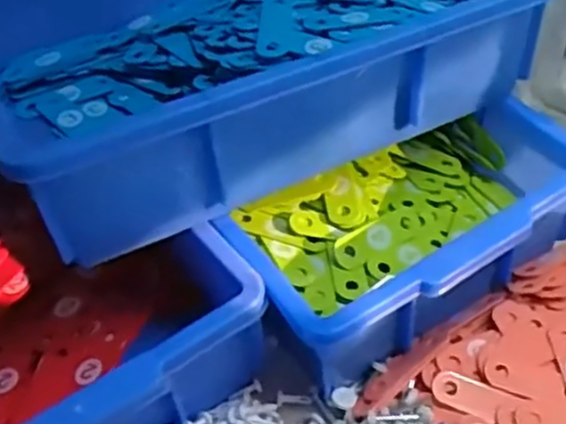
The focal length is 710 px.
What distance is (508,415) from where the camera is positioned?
436mm

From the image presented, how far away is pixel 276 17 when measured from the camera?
517mm

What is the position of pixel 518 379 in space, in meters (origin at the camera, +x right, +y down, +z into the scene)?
(0.153, 0.108, 0.451)

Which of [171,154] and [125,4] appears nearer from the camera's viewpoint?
[171,154]

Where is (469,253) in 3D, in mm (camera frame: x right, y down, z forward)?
(116, 26, 435)

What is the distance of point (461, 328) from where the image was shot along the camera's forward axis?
0.484 m

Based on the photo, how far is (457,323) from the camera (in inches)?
19.15

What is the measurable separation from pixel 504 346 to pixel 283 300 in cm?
16.1

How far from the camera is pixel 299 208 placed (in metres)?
0.522

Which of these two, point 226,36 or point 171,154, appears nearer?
point 171,154

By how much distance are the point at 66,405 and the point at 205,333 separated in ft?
0.267

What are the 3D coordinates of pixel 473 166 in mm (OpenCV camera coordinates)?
(156, -38, 573)

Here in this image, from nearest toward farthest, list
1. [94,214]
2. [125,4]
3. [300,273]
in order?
[94,214], [300,273], [125,4]

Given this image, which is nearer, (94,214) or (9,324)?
(94,214)

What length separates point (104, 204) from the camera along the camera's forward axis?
41.8 cm

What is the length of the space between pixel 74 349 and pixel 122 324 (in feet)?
0.121

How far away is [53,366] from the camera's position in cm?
50.1

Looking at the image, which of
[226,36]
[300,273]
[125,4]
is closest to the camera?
[300,273]

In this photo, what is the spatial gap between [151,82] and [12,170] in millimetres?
211

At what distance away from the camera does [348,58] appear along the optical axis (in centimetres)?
42.6

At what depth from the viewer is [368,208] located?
0.508 meters

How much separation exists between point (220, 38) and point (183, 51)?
0.105 ft

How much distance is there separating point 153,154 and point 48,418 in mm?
154
